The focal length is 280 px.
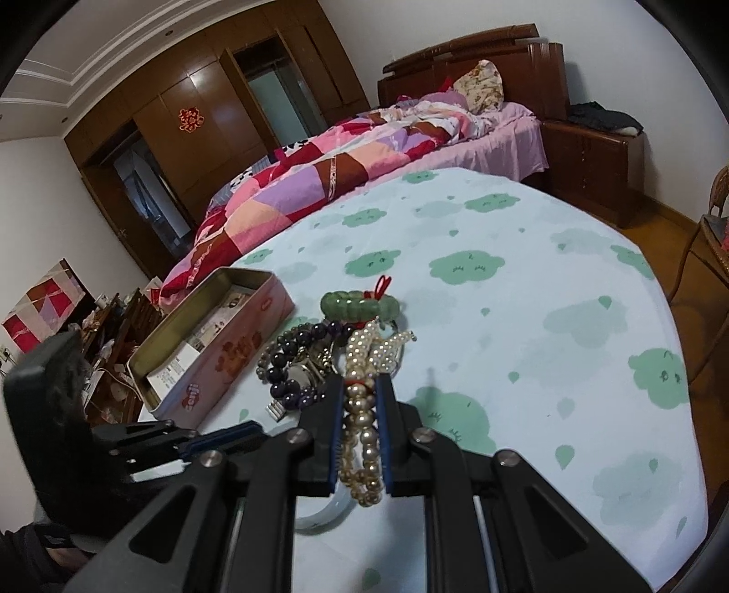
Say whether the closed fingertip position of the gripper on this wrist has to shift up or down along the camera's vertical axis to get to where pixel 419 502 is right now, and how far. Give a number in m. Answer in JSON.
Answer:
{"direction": "down", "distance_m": 0.067}

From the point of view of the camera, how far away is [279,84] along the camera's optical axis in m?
2.916

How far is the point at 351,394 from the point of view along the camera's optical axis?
11.5cm

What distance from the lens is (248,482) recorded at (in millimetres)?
64

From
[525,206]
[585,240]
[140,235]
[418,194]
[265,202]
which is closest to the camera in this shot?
[585,240]

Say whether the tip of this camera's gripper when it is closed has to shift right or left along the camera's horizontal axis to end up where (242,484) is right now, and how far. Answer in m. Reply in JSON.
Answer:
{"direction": "left", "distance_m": 0.033}

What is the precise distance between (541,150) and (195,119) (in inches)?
131.31

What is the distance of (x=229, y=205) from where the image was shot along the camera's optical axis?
1.146 meters

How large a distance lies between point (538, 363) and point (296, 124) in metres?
4.346

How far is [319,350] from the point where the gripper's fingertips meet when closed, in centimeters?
9.8

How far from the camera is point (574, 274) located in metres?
0.176

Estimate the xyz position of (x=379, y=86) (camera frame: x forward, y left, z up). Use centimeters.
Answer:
(221.4, -24.5, 234.5)

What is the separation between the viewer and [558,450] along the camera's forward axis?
107mm

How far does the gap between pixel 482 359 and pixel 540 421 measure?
0.061 meters

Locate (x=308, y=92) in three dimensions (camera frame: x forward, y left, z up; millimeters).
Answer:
(2545, 562, 2607)

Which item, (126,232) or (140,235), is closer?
(126,232)

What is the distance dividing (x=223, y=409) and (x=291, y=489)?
21.4 cm

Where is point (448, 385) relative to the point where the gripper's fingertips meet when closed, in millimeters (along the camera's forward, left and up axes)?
(43, -60, -12)

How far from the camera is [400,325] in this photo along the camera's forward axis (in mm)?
229

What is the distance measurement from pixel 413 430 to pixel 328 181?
1.021m

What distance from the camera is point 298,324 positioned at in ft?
0.944

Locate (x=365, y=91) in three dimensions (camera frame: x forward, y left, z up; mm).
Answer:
(2783, -127, 2831)

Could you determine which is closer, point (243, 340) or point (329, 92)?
point (243, 340)

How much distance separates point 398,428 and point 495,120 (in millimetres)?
1567

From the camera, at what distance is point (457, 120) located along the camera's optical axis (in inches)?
39.71

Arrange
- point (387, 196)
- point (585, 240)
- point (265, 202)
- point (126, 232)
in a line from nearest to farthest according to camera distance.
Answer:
1. point (585, 240)
2. point (387, 196)
3. point (265, 202)
4. point (126, 232)
